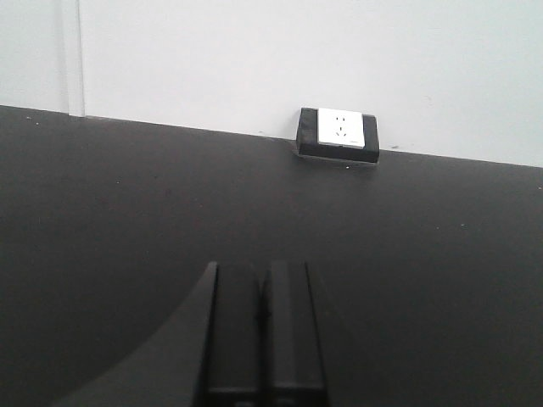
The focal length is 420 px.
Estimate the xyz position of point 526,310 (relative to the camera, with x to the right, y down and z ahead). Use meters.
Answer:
(0.265, 0.126, 0.420)

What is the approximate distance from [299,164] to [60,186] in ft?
1.22

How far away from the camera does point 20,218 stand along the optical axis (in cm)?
46.0

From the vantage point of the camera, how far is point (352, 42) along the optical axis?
765 millimetres

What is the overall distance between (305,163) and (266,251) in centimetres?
29.5

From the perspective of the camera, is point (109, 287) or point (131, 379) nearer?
point (131, 379)

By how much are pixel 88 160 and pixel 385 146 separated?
558 millimetres

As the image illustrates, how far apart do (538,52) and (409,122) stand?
0.25m

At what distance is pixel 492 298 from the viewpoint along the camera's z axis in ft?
1.42

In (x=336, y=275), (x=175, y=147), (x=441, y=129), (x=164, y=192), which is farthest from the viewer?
(x=441, y=129)

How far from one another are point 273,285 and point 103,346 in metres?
0.26

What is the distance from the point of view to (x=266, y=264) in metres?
0.44

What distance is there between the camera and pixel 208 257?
437 millimetres

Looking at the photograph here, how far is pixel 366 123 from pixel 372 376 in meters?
0.76

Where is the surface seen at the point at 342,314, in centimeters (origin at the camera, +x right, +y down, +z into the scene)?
(7.4, 11.7, 38.2)

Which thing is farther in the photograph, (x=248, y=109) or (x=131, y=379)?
(x=248, y=109)

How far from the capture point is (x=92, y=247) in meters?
0.43

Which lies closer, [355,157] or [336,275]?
[336,275]

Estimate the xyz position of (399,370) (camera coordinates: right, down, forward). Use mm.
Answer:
(108, 145, 329)

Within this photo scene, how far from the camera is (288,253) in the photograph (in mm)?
461

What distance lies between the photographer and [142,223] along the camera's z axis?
0.48m

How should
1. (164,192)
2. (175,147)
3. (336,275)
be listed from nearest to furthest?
(336,275)
(164,192)
(175,147)

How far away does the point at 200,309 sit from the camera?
9.3 centimetres
